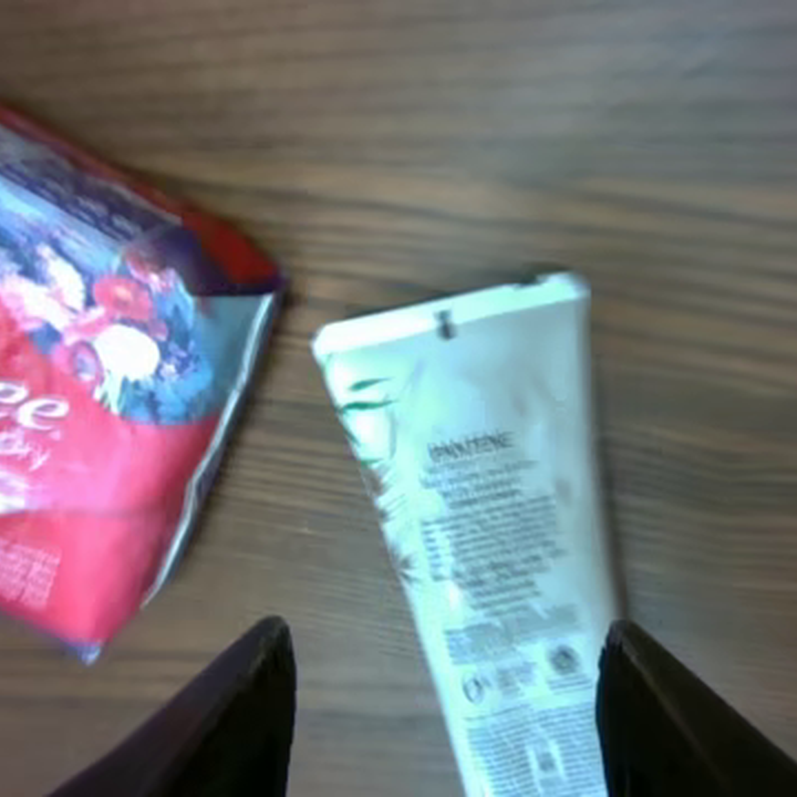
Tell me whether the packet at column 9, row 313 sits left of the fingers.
Yes
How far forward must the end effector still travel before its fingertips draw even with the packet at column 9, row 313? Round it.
Around 4in forward.
